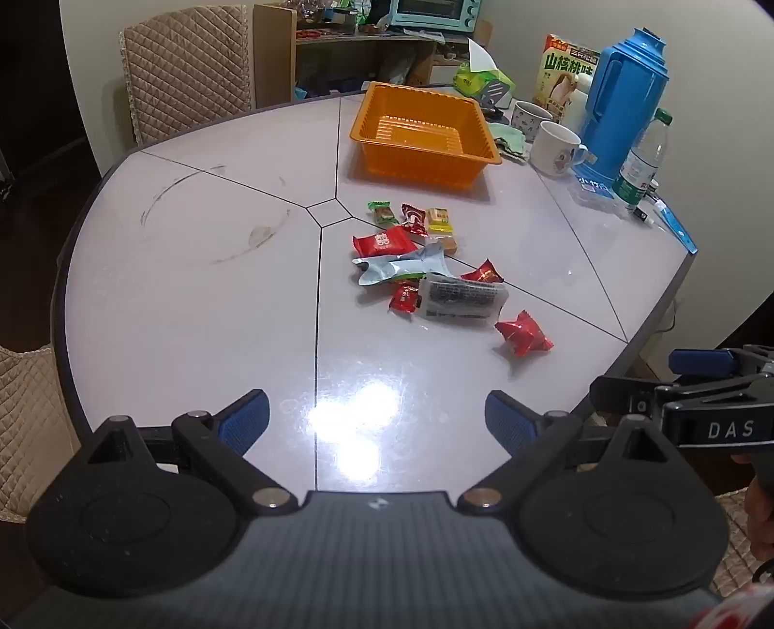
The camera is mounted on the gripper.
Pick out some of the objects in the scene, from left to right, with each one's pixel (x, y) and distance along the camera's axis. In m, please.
1. beige quilted chair: [188, 68], 0.867 m
2. red candy wrapper: [394, 240], 0.393 m
3. red candy wrapper: [405, 298], 0.358 m
4. red candy wrapper: [414, 224], 0.426 m
5. silver snack packet: [418, 263], 0.381 m
6. orange plastic basket: [431, 137], 0.614 m
7. yellow snack bag: [438, 218], 0.450 m
8. silver snack packet: [441, 297], 0.348 m
9. red candy wrapper: [486, 273], 0.392 m
10. green tissue pack: [491, 85], 0.678 m
11. red candy wrapper: [524, 335], 0.325 m
12. white mug: [527, 117], 0.631 m
13. white mug: [556, 148], 0.540 m
14. yellow snack bag: [561, 60], 0.615 m
15. blue thermos: [631, 77], 0.430 m
16. clear plastic bottle: [643, 160], 0.458 m

